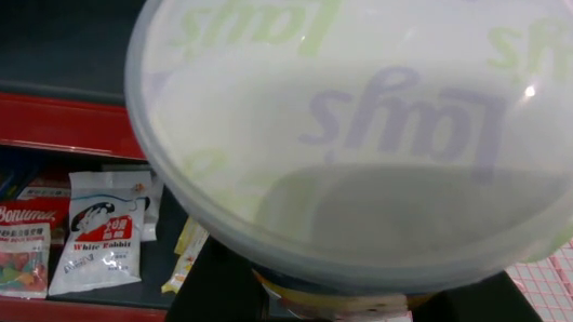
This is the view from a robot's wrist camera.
Q: Pixel column 15, row 137 nearer to the lens than pixel column 124, row 36? (Y/N)
A: Y.
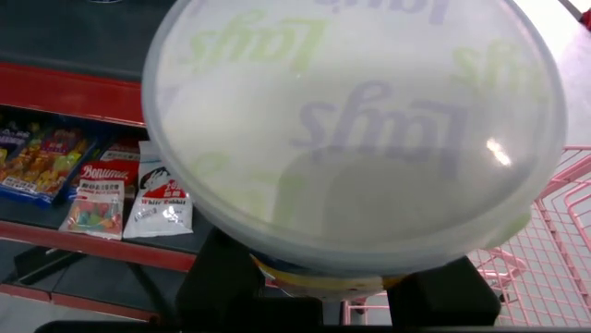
Q: Pixel column 128, row 26 nearer to the lens than pixel column 42, row 294? (Y/N)
A: Y.
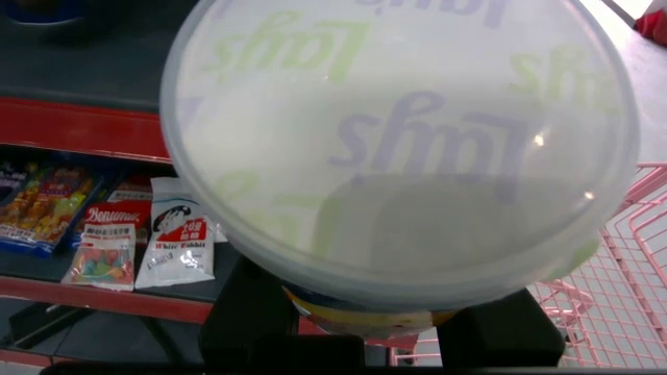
Q: Pixel column 45, row 228 nearer to the lens than pixel column 176, row 333? (Y/N)
A: Y.
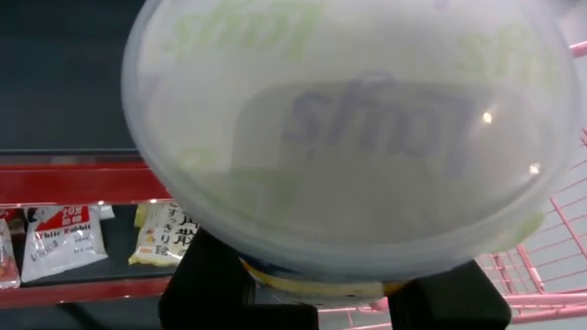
Q: Pixel column 31, row 52 nearer to the lens than pixel column 103, row 242? (Y/N)
A: Y.
